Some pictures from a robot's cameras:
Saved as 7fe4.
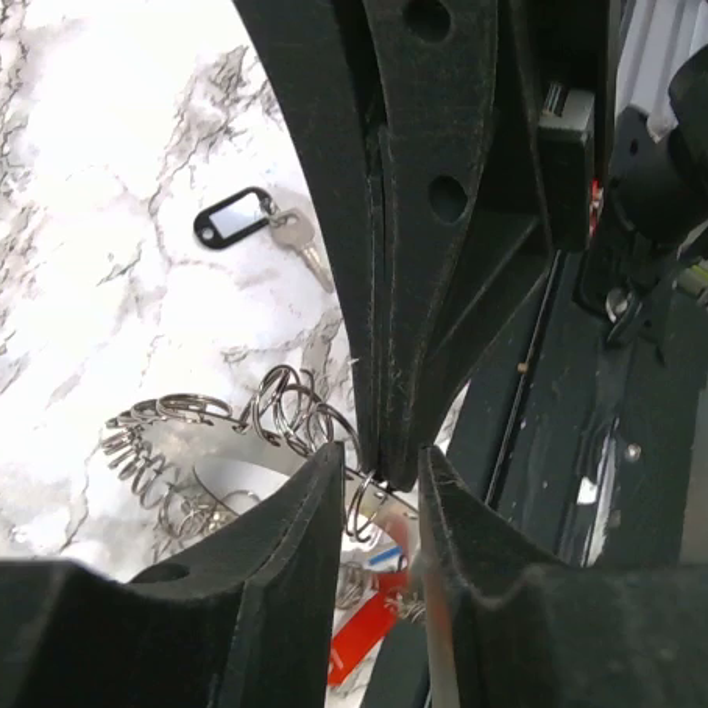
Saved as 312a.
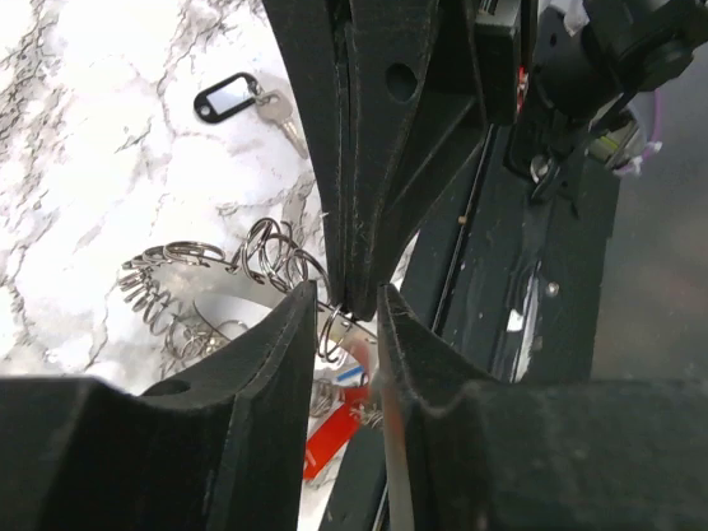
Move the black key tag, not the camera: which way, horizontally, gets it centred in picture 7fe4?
right
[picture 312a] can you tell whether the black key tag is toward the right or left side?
left
